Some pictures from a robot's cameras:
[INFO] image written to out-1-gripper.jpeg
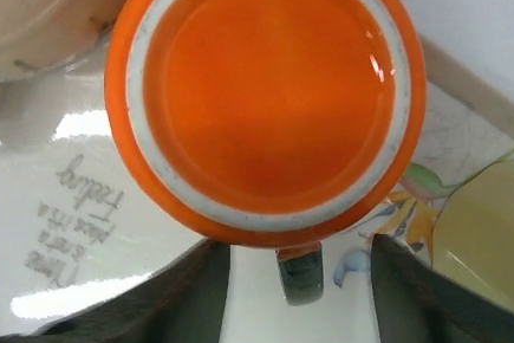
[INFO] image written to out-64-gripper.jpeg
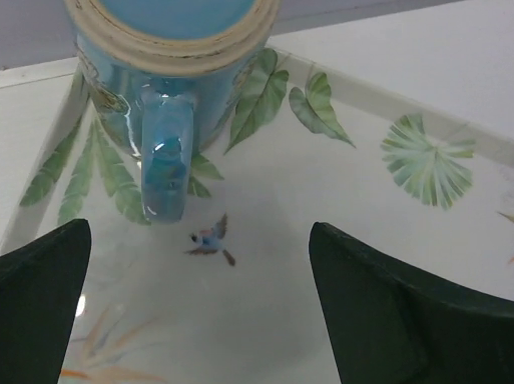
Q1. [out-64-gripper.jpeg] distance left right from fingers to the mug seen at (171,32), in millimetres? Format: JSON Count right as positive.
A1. {"right_mm": -9}

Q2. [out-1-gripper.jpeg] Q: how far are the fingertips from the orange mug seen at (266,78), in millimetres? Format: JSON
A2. {"value_mm": 58}

